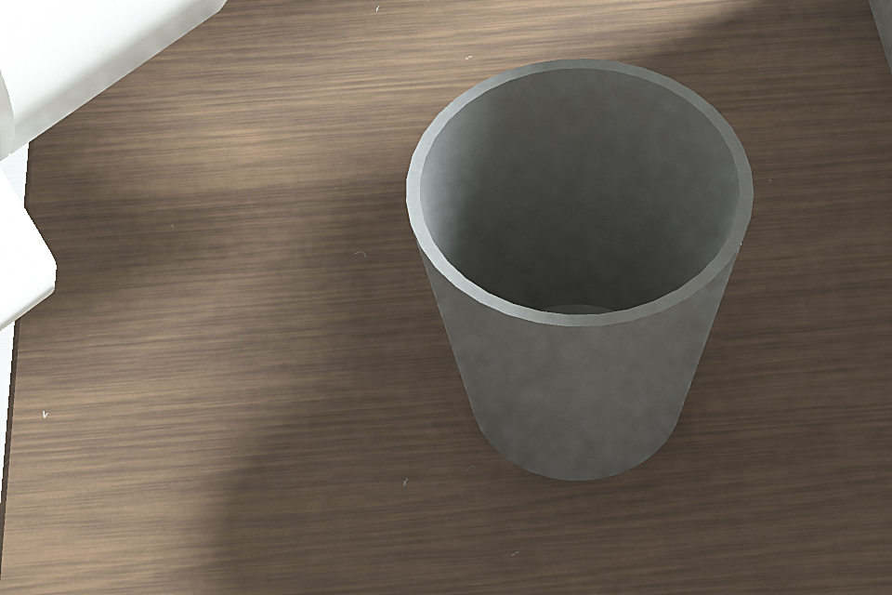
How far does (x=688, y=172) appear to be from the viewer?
47.4cm

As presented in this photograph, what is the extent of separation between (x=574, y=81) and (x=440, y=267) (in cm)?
6.3

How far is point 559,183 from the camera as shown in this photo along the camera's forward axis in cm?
49.4

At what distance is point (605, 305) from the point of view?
521 mm

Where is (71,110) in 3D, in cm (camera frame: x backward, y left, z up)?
(-43.0, 7.8, 3.9)

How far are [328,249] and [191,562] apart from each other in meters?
0.098

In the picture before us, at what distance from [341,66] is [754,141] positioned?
118 mm

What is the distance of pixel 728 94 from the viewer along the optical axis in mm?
569

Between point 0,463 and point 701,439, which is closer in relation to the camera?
point 701,439

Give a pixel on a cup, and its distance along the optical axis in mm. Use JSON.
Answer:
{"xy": [574, 237], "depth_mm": 506}

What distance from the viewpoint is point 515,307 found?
43.0 centimetres

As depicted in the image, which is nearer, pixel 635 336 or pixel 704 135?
pixel 635 336

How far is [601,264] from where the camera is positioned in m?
0.512

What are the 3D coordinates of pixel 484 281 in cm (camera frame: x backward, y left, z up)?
(-50.1, -0.9, 0.4)

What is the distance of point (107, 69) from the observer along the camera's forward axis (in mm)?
425

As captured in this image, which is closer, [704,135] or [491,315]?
[491,315]

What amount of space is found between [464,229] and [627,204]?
0.041 m

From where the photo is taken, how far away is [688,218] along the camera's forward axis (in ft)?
1.578
